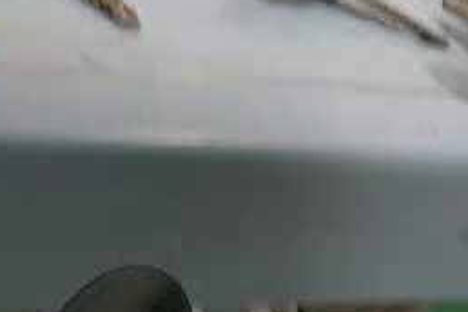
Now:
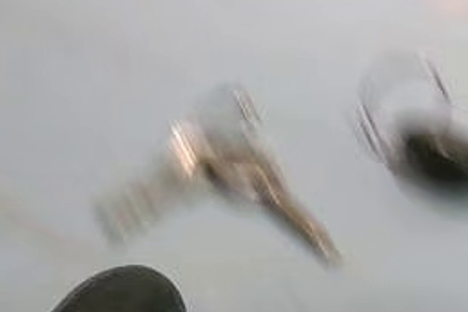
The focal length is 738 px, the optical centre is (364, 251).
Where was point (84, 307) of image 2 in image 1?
on the gripper
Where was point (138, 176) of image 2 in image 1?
out of view
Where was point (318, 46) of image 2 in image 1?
out of view
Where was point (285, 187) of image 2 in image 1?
out of view
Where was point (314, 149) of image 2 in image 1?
out of view
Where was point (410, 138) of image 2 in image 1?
out of view
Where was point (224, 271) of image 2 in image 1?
out of view
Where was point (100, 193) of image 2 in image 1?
out of view
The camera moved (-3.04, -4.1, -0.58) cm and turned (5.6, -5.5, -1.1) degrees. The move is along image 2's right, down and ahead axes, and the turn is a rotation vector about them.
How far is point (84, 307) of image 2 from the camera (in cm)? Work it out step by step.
In image 1: it moves with the camera, so can't triangulate
Estimated depth ≈ 8.3 cm
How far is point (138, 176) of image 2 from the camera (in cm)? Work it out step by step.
In image 1: out of view, so can't triangulate
Estimated depth ≈ 21.1 cm
